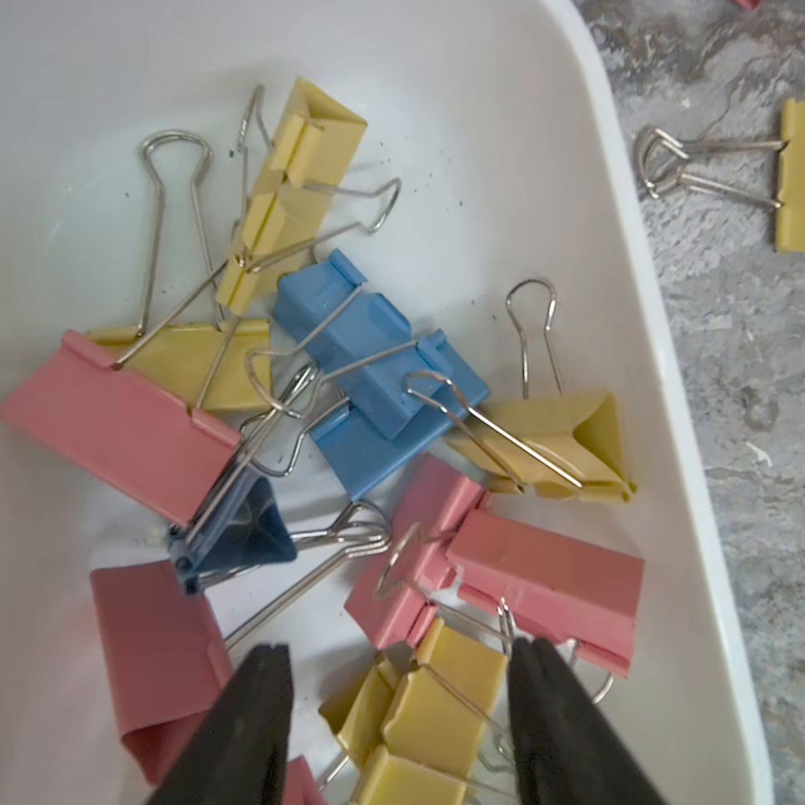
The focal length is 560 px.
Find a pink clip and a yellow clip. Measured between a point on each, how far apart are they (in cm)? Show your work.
Pink clip: at (98, 415), depth ≈ 13.8 cm
Yellow clip: at (322, 128), depth ≈ 12.4 cm
Offset across the image ≈ 8.3 cm
Depth offset = 13.8 − 12.4 = 1.4 cm
Total distance = √(offset across the image² + depth offset²) = √(8.3² + 1.4²) = 8.4 cm
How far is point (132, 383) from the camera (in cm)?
14.2
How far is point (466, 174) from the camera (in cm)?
17.9
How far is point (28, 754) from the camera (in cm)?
11.9
